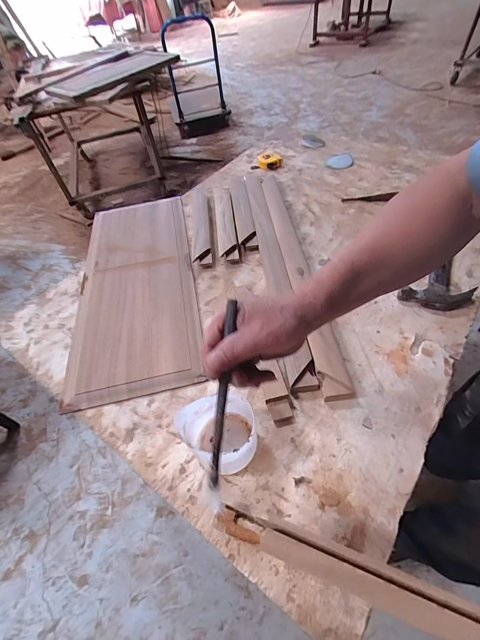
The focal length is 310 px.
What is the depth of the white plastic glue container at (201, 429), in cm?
44.5
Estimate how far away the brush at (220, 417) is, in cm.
29.2
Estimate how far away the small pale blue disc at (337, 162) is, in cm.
102.5
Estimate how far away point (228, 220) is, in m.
0.829
